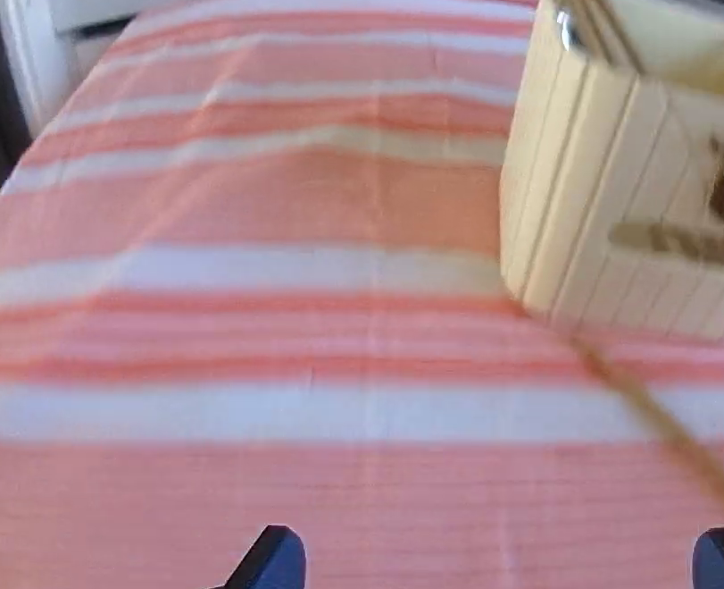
What's the spatial distance between the cream ribbed utensil holder at column 688, row 196 and the spot at column 510, row 482 (inches)?
about 5.1 in

At what distance from the camera does the spot at column 310, row 43 appear (inches)?
about 18.2 in

Depth reading at the cream ribbed utensil holder at column 688, row 196 (inches)?
about 7.0 in

For my depth test, please say which of the pink striped cloth at column 231, row 349 and the spot at column 510, row 482 is the farther object.
the pink striped cloth at column 231, row 349

Depth estimate for the spot at column 561, row 429, please. [inches]
about 8.0 in

